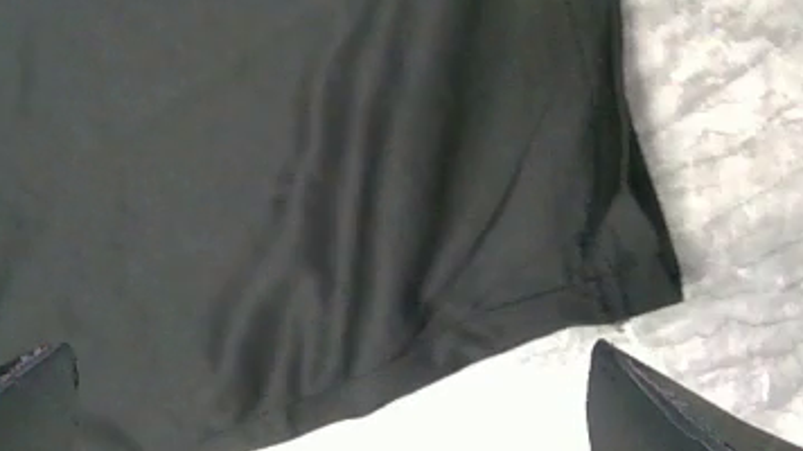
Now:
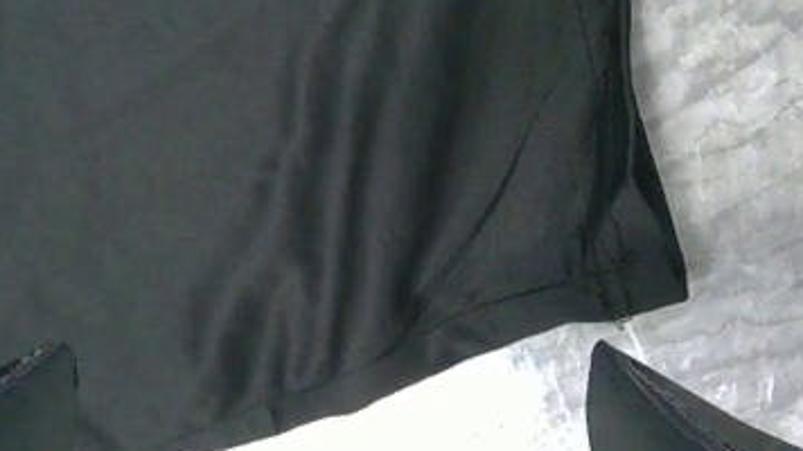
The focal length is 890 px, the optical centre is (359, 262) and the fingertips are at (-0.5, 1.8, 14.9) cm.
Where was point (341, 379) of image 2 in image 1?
[354, 384]
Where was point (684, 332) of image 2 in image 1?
[682, 334]
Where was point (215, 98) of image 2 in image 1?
[234, 117]
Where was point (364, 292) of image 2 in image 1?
[375, 299]
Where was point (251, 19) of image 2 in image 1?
[268, 43]
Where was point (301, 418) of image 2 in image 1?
[316, 421]
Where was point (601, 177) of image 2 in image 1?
[597, 186]
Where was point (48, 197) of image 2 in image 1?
[78, 213]
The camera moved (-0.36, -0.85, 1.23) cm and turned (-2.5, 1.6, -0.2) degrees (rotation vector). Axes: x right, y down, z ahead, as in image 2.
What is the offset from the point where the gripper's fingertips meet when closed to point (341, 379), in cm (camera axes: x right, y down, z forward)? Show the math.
Match in image 1: (354, 384)
Lens distortion: small
Corrected for the turn = (354, 384) rotated by (2.5, -1.6, 0.2) degrees = (329, 345)
Parallax in y = 345 − 379 = -34 px
Pixels from centre = 345 − 262 = 83 px
Depth = (focal length × move down − pixels from centre × move ahead) ÷ parallax = (890 × (-0.85) − 83 × 1.23) ÷ (-34) = (-756.5 − 102.09) ÷ (-34) = -858.59 ÷ (-34) = 25.3 cm
Right of the camera = (x − centre x) × depth ÷ focal length = (341 − 359) × 25.3 ÷ 890 = -0.5 cm
Down from the camera = (y − centre y) × depth ÷ focal length = (379 − 262) × 25.3 ÷ 890 = 3.3 cm
Offset = (right, down, depth) − fingertips = (-0.5, 3.3, 25.3) − (-0.5, 1.8, 14.9) = (0.0, 1.5, 10.4) cm
Between the fingers? no
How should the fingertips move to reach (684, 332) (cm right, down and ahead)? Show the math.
Match in image 1: (682, 334)
Lens distortion: small
Corrected for the turn = (682, 334) rotated by (2.5, -1.6, 0.2) degrees = (653, 296)
Parallax in y = 296 − 332 = -36 px
Pixels from centre = 296 − 262 = 34 px
Depth = (focal length × move down − pixels from centre × move ahead) ÷ parallax = (890 × (-0.85) − 34 × 1.23) ÷ (-36) = (-756.5 − 41.82) ÷ (-36) = -798.32 ÷ (-36) = 22.2 cm
Right of the camera = (x − centre x) × depth ÷ focal length = (684 − 359) × 22.2 ÷ 890 = 8.1 cm
Down from the camera = (y − centre y) × depth ÷ focal length = (332 − 262) × 22.2 ÷ 890 = 1.7 cm
Offset = (right, down, depth) − fingertips = (8.1, 1.7, 22.2) − (-0.5, 1.8, 14.9) = (8.6, -0.1, 7.3) cm
Between the fingers? no
